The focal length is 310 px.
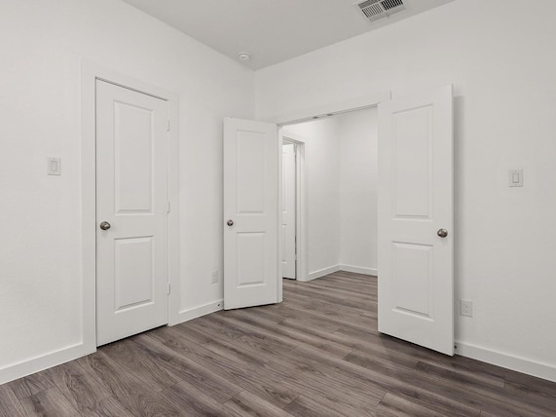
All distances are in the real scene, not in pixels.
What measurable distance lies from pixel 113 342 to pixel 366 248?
12.6 ft

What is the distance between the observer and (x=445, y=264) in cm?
235

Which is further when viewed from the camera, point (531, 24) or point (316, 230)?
point (316, 230)

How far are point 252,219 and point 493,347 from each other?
2420 millimetres

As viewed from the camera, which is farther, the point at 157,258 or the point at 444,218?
the point at 157,258

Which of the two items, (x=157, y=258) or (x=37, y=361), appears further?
(x=157, y=258)

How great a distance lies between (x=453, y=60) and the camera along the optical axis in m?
2.47

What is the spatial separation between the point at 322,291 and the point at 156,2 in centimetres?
358

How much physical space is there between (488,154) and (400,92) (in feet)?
2.99

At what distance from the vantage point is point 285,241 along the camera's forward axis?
15.8ft

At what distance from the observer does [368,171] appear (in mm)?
5120

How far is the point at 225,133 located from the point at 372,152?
8.99 ft

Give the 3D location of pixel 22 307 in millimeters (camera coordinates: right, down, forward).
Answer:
(-1694, 657, 2067)

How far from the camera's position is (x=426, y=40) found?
8.56 ft

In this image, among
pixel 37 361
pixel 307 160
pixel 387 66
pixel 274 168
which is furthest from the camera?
pixel 307 160

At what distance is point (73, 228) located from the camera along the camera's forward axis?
7.58ft

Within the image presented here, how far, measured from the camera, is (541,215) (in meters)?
2.10

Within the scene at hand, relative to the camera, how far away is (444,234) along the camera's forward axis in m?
2.34

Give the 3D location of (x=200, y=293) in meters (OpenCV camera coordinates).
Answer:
(-0.81, 0.89, 3.22)

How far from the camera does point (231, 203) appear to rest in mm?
3395

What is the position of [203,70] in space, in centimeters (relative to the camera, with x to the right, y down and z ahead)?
(-79, -147, 329)

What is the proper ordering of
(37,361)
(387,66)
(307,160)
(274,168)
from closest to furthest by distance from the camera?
1. (37,361)
2. (387,66)
3. (274,168)
4. (307,160)

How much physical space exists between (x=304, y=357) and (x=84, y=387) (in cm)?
146
